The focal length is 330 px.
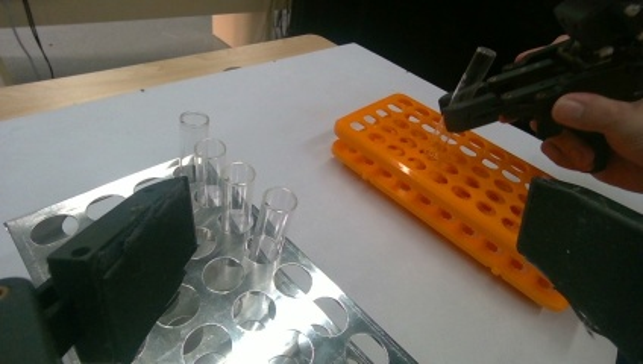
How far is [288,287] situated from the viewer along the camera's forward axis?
15.5 centimetres

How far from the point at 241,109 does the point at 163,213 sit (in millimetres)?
334

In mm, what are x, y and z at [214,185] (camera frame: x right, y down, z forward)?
(-57, 3, 178)

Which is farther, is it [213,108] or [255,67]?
[255,67]

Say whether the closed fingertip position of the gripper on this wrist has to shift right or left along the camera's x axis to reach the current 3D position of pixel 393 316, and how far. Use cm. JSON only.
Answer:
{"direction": "right", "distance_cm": 4.1}

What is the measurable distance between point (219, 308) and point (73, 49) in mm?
2097

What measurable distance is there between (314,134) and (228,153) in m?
0.103

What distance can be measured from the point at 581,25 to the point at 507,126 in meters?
0.281

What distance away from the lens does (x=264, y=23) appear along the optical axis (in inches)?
67.09

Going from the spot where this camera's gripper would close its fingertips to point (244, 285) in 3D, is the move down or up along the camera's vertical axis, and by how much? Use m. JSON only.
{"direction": "down", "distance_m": 0.041}

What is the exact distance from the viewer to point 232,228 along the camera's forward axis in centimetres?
17.2

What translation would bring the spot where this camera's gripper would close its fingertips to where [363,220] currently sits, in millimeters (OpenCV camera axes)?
(28, 29, 181)

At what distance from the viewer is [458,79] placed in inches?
43.28

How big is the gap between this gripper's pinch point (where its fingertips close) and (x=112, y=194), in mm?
136

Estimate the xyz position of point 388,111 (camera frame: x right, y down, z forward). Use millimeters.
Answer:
(74, -75, 352)

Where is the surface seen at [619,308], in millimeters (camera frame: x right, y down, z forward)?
(59, 25, 64)

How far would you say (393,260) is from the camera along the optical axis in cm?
26.8

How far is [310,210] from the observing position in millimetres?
292

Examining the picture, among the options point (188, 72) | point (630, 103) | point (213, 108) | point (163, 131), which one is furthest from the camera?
point (188, 72)

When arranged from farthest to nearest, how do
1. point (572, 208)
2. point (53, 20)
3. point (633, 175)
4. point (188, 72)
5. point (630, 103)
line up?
1. point (53, 20)
2. point (188, 72)
3. point (633, 175)
4. point (630, 103)
5. point (572, 208)

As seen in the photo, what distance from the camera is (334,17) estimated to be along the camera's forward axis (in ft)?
4.468

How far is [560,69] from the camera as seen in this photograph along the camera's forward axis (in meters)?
0.254

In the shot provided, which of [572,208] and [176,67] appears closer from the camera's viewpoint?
[572,208]

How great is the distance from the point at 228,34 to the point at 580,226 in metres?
2.211

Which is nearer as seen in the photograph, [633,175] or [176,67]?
[633,175]

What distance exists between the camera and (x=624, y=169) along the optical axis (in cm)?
25.9

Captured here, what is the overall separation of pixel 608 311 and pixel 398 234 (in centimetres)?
22.6
